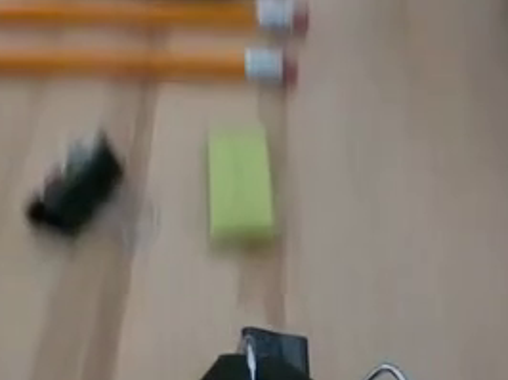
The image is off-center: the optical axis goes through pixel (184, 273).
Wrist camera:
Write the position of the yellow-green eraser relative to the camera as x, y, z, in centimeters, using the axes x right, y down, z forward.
(1.7, -1.6, 19.2)

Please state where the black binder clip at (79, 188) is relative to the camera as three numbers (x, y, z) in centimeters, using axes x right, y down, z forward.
(-3.5, -2.8, 20.2)

